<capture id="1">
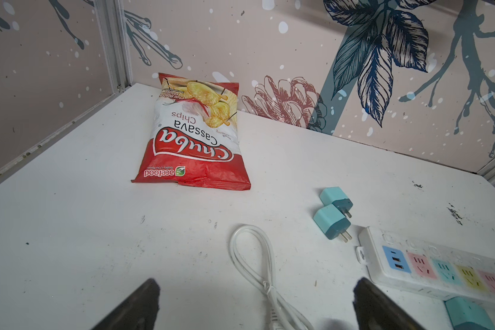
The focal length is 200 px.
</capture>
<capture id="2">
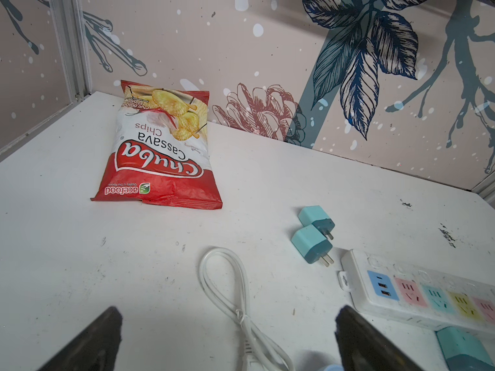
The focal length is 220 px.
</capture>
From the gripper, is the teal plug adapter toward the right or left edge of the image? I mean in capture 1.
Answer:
right
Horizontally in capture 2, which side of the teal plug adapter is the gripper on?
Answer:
left
